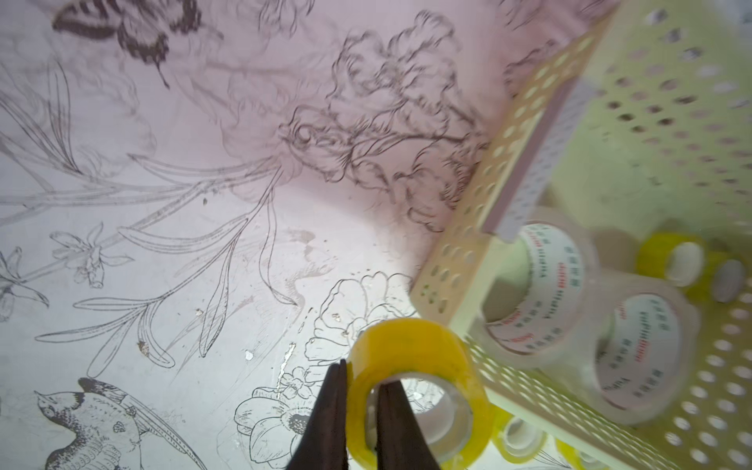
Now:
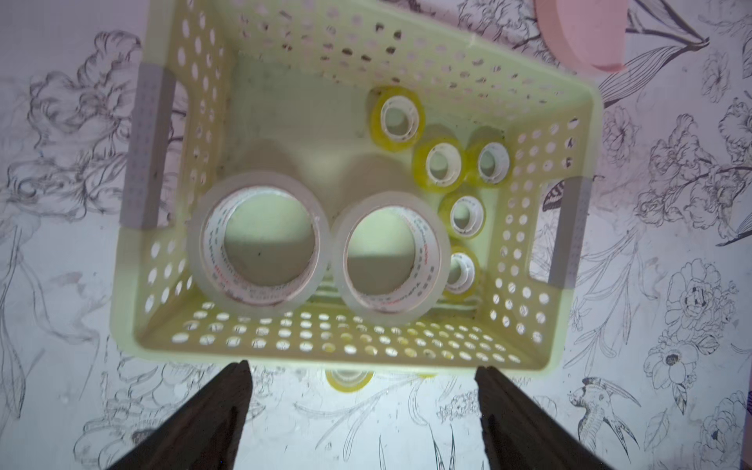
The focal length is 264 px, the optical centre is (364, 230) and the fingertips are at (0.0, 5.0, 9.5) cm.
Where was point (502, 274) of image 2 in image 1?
[699, 401]
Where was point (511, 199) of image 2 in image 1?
[731, 326]
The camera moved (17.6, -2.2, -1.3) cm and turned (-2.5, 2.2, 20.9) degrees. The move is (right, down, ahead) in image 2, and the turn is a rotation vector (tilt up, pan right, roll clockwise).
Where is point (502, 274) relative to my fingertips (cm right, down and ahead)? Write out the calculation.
In image 1: (699, 401)
Lens distortion: small
With the camera's turn undone = (699, 401) rotated by (2.5, -2.2, -20.9) degrees = (703, 259)
Disparity in x = 703 − 502 = 201 px
Pixels from centre = 703 − 364 = 339 px
Depth = (focal length × move right − pixels from centre × move ahead) / disparity = (264 × 17.6 − 339 × (-1.3)) / 201 = (4646.4 − (-440.7)) / 201 = 5087.1 / 201 = 25.3 cm
Right of the camera ≈ 13.3 cm
Down from the camera ≈ 4.0 cm
From the fingertips = (right, down, depth) − fingertips = (13.3, 4.0, 25.3) − (0.0, 5.0, 9.5) = (13.3, -1.0, 15.8) cm
Is that point where the fingertips would close? no
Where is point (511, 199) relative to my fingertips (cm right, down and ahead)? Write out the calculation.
In image 1: (731, 326)
Lens distortion: small
With the camera's turn undone = (731, 326) rotated by (2.5, -2.2, -20.9) degrees = (709, 182)
Disparity in x = 709 − 511 = 198 px
Pixels from centre = 709 − 364 = 345 px
Depth = (focal length × move right − pixels from centre × move ahead) / disparity = (264 × 17.6 − 345 × (-1.3)) / 198 = (4646.4 − (-448.5)) / 198 = 5094.9 / 198 = 25.7 cm
Right of the camera ≈ 14.4 cm
Down from the camera ≈ -2.8 cm
From the fingertips = (right, down, depth) − fingertips = (14.4, -2.8, 25.7) − (0.0, 5.0, 9.5) = (14.4, -7.8, 16.2) cm
Is that point where the fingertips would close? no
